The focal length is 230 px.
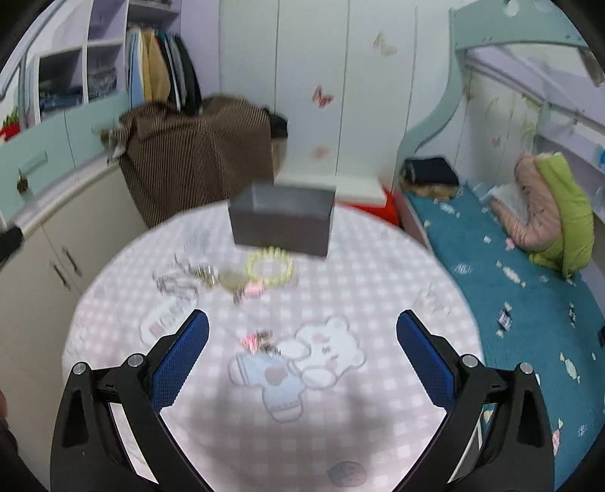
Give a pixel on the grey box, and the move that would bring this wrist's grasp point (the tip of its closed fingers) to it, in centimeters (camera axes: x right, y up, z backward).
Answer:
[282,220], offset (-2.7, 7.1, -17.6)

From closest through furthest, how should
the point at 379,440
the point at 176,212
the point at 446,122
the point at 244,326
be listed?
1. the point at 379,440
2. the point at 244,326
3. the point at 176,212
4. the point at 446,122

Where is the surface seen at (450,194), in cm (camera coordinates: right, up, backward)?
(83.7, 29.4, -110.9)

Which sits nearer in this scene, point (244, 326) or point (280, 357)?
point (280, 357)

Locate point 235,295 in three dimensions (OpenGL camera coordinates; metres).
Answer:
(-0.084, -0.060, -0.278)

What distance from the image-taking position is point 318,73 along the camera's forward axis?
1064mm

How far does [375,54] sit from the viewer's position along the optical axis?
3.077 feet

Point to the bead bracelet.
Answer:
(269, 266)

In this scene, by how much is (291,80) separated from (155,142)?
87.2cm

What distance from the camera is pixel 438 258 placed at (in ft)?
2.55

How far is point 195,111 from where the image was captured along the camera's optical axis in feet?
3.53

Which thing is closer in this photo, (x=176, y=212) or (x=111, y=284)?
(x=111, y=284)

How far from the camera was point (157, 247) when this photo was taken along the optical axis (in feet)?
1.15

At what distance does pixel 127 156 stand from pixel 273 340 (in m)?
0.94

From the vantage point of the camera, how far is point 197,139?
2.066 ft

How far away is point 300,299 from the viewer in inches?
10.86

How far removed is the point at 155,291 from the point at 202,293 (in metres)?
0.07

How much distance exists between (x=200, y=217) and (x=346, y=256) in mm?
283

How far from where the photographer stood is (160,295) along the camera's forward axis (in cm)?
27.0
